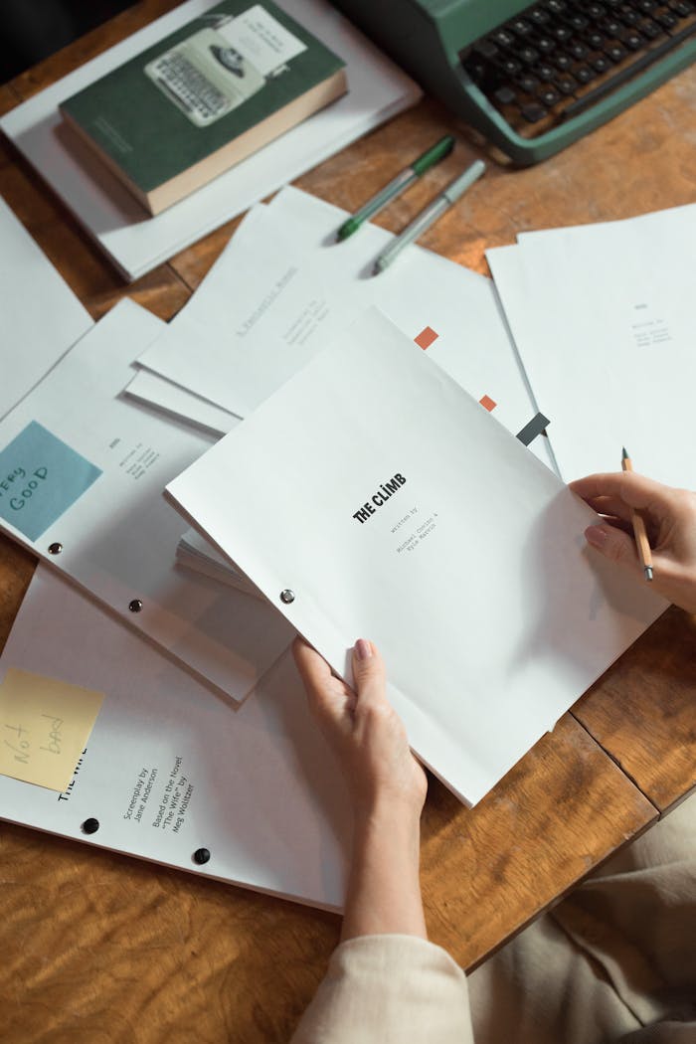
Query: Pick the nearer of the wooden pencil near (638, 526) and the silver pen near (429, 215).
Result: wooden pencil
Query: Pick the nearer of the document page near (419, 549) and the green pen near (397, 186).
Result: document page
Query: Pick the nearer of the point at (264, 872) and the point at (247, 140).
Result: point at (264, 872)
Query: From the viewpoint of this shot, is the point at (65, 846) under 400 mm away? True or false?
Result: false
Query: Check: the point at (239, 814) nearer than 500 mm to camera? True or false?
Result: false
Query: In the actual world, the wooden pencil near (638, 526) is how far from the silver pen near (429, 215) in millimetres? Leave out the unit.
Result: 328
